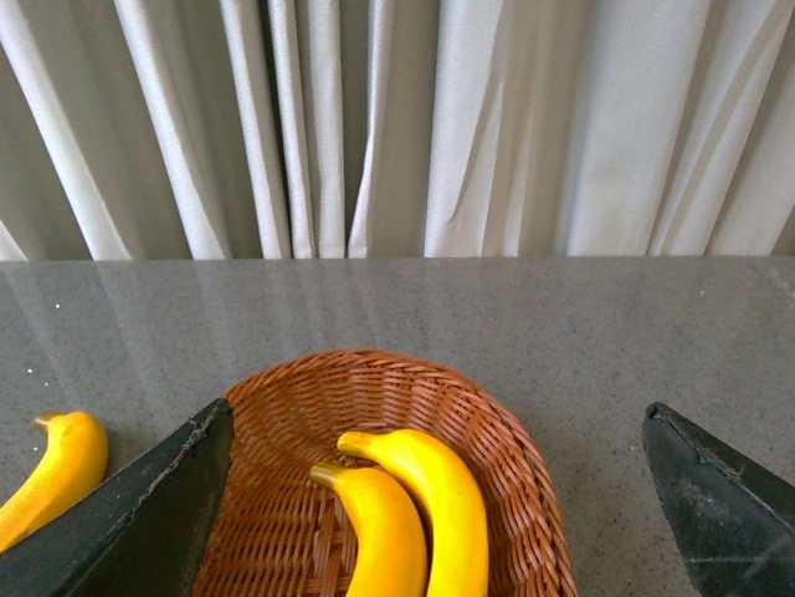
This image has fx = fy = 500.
Relative to the gripper, the banana seen at (70, 469) is on the left.
Lining up the fingers on the woven basket seen at (282, 540) means moving them 8 cm to the left and 21 cm down.
Along the gripper's pointing direction, the woven basket seen at (282, 540) lies ahead of the fingertips by 12 cm.
The banana seen at (70, 469) sits 34 cm from the camera.
